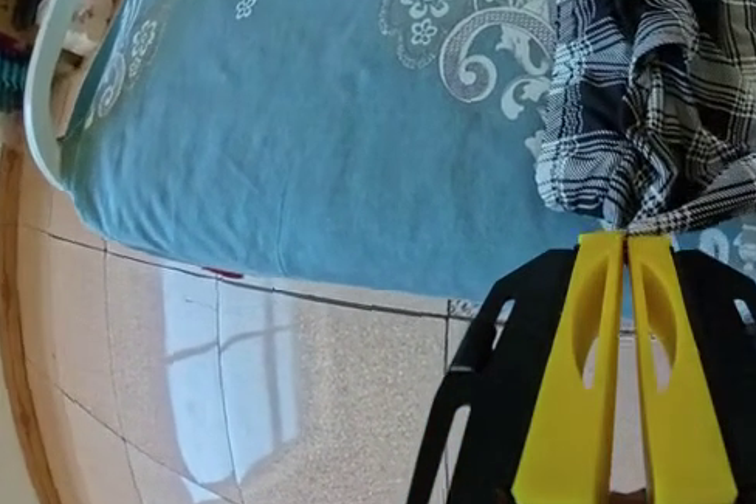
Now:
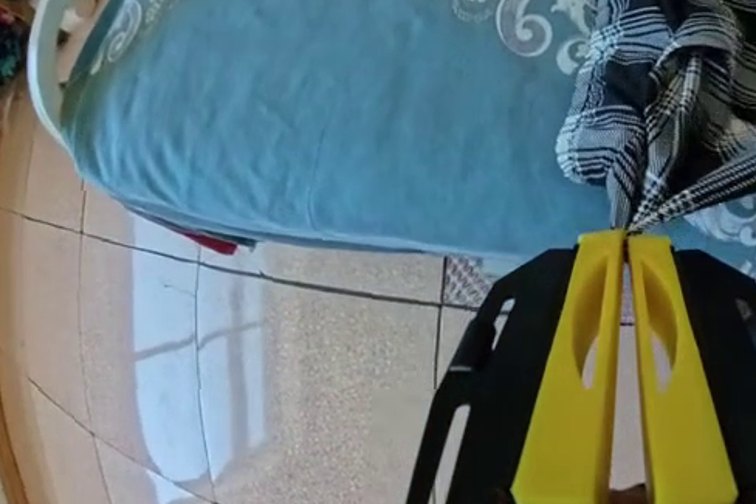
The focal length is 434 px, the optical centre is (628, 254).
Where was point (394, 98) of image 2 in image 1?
[345, 154]
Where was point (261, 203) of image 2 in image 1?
[239, 254]
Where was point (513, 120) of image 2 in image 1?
[457, 173]
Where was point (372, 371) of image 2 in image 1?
[386, 381]
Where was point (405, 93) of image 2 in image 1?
[354, 149]
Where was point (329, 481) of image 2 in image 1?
[347, 485]
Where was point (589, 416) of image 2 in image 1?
on the gripper
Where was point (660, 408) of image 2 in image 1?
on the gripper
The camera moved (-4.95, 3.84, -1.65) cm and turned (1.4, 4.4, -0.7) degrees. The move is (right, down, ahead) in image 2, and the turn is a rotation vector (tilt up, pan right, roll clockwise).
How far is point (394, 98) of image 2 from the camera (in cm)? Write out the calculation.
In image 1: (345, 154)
Lens distortion: too large to triangulate
Estimated depth: about 24.4 cm
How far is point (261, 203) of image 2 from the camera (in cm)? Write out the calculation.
In image 1: (239, 254)
Lens distortion: too large to triangulate
Estimated depth: about 23.8 cm
